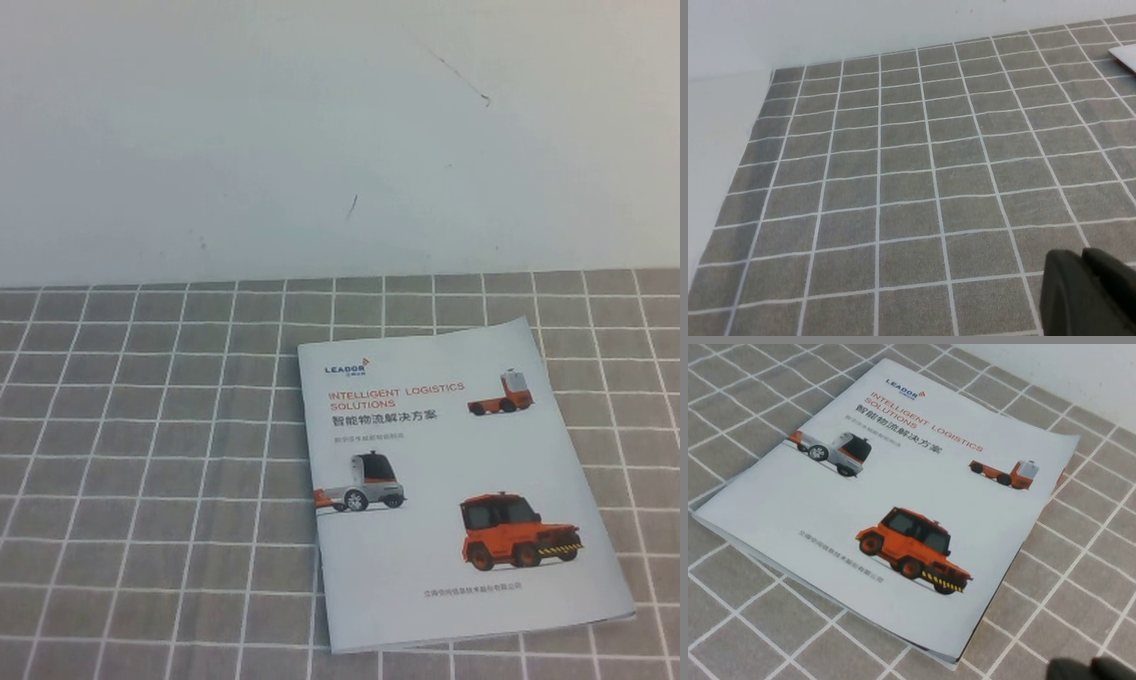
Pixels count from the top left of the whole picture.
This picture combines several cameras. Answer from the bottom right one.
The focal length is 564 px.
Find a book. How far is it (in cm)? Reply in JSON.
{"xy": [890, 490], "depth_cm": 46.4}
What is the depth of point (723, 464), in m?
0.46
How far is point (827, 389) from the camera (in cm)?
54.8
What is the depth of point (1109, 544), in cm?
46.6
